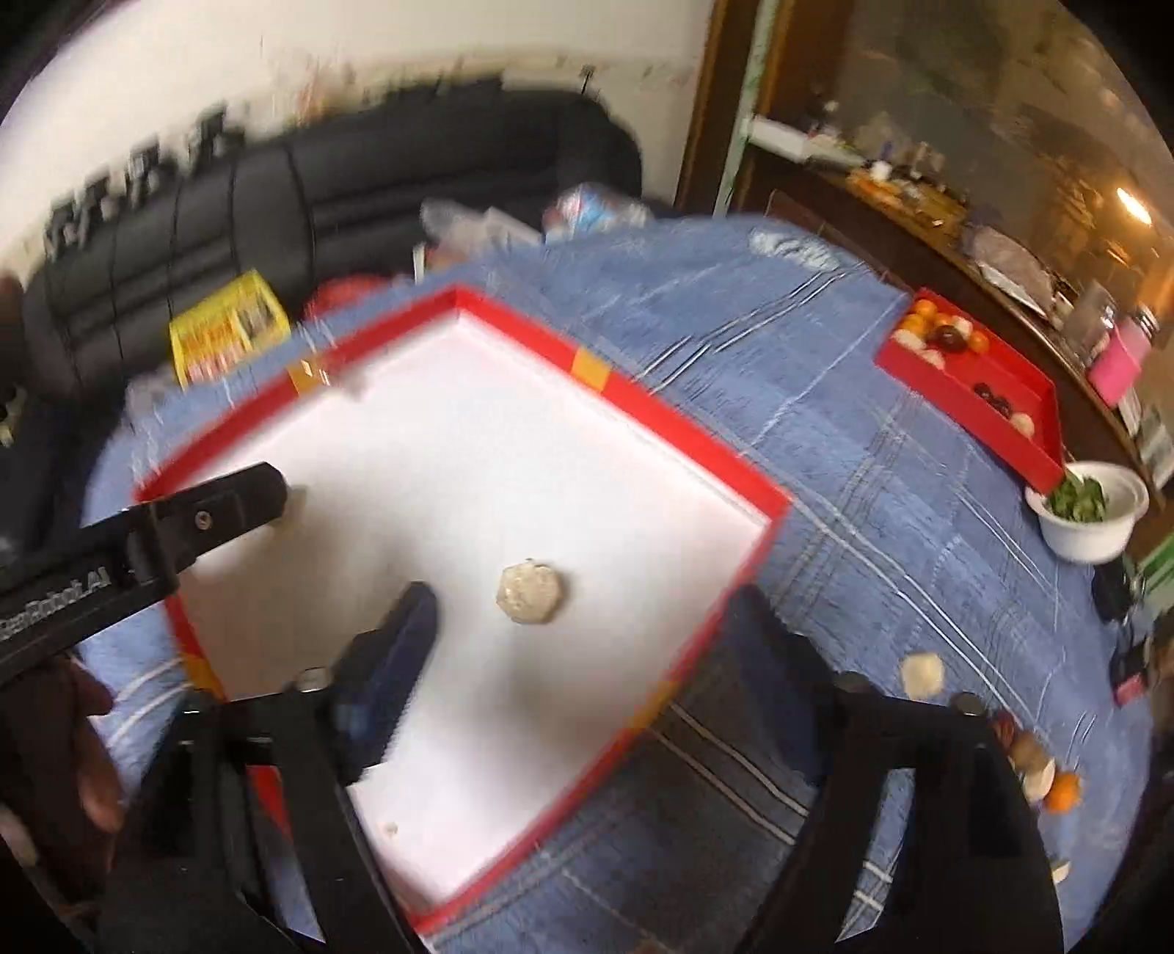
In this photo, of the blue cloth and the round lumpy fruit, the more distant one is the blue cloth.
Width-wise, the round lumpy fruit comes in at 2.8 cm.
The blue cloth @ (844, 441) and the round lumpy fruit @ (530, 593) sit about 24.0 cm from each other.
